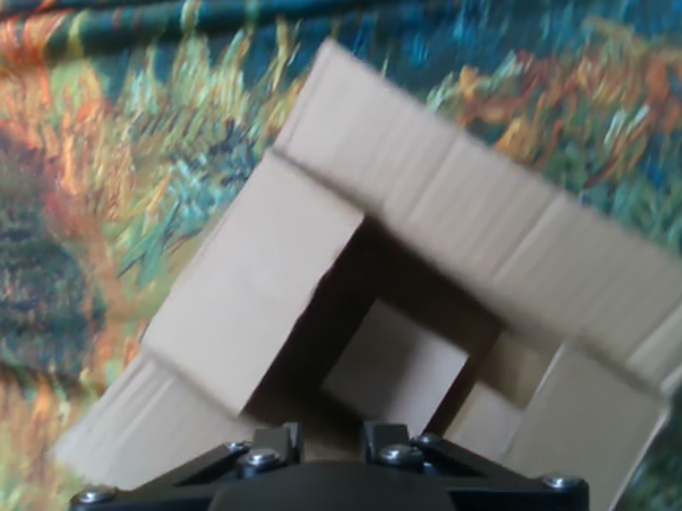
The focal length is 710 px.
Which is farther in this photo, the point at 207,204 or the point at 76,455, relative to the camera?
the point at 207,204

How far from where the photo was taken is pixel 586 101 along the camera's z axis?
0.451 metres

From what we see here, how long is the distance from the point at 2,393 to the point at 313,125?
28.9 centimetres

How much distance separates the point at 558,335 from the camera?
31.3 cm

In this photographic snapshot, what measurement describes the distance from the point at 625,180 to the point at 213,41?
0.915 feet

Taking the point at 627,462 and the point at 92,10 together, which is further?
the point at 92,10

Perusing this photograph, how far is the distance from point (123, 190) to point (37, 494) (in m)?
0.199

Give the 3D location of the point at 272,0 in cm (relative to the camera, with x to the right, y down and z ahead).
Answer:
(-4.2, -15.6, 43.5)

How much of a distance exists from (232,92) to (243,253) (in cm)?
18.8

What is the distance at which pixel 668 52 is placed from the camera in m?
0.451

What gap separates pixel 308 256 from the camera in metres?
0.309

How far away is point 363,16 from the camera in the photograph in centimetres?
46.2

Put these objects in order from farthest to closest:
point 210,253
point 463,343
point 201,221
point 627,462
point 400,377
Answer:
1. point 201,221
2. point 463,343
3. point 400,377
4. point 210,253
5. point 627,462

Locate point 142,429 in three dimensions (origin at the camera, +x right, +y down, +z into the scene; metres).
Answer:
(-0.085, 0.075, 0.308)

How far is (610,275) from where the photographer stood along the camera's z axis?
298mm

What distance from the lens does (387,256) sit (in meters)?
0.439

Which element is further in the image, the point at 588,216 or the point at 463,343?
the point at 463,343

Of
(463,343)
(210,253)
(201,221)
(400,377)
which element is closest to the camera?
(210,253)

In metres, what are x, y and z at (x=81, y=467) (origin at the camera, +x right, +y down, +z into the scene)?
(-0.110, 0.090, 0.307)

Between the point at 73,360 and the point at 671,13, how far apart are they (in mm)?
438

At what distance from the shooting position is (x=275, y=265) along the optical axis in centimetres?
31.1

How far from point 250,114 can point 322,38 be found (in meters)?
0.069

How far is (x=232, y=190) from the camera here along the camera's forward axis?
462mm
